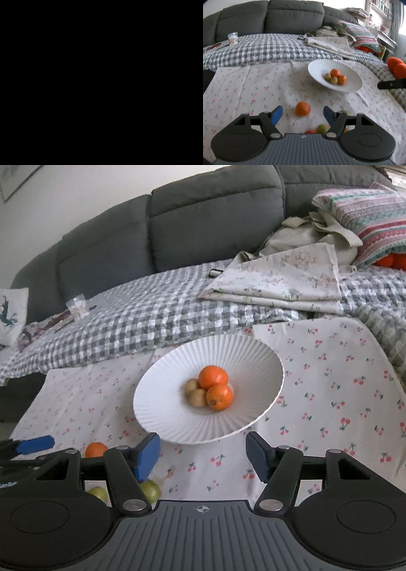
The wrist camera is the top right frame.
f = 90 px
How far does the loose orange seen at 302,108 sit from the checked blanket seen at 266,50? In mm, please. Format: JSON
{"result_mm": 335}
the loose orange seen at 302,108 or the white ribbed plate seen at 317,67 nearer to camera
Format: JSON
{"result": "loose orange"}
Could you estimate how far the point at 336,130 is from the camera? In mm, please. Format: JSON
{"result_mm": 63}
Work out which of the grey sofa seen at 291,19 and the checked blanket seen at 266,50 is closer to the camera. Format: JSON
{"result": "checked blanket"}
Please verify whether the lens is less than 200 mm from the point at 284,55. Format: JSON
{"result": false}
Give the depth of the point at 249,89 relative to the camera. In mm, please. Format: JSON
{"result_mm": 270}
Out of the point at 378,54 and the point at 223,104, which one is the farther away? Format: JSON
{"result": "point at 378,54"}
